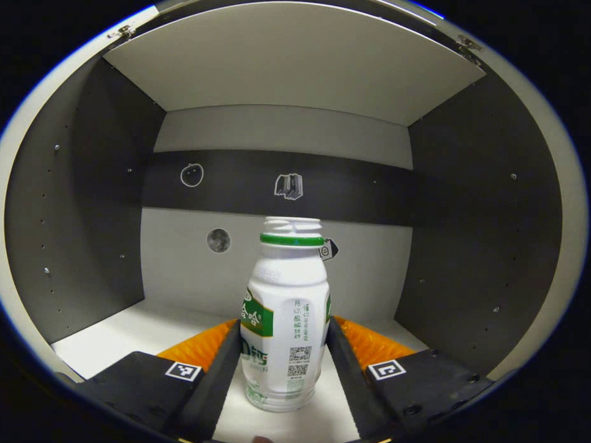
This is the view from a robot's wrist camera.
<question>At what distance from the camera does the spot at pixel (x=191, y=209) appear?
[A] 283 millimetres
[B] 148 millimetres
[C] 40 millimetres
[D] 77 millimetres</question>
<answer>[A]</answer>
<question>What's the camera's distance to the spot at pixel (x=353, y=268)?
[A] 131 millimetres
[B] 87 millimetres
[C] 298 millimetres
[D] 197 millimetres</question>
<answer>[C]</answer>
<question>What is the Euclidean distance between the spot at pixel (x=222, y=280) and the spot at pixel (x=349, y=249)?
[A] 205 millimetres
[B] 330 millimetres
[C] 529 millimetres
[D] 128 millimetres</question>
<answer>[A]</answer>
<question>Please give distance of the spot at pixel (x=230, y=240) from the spot at pixel (x=131, y=182).
[A] 120 millimetres
[B] 213 millimetres</question>
<answer>[B]</answer>
<question>The spot at pixel (x=222, y=280) is how far from the camera?
[A] 167 millimetres
[B] 289 millimetres</question>
<answer>[B]</answer>
<question>Estimate depth: the spot at pixel (x=131, y=182).
[A] 136 millimetres
[B] 876 millimetres
[C] 471 millimetres
[D] 254 millimetres</question>
<answer>[D]</answer>
<question>Less than 200 millimetres between the lens and the spot at pixel (x=230, y=240)?
[A] Yes
[B] No</question>
<answer>[B]</answer>
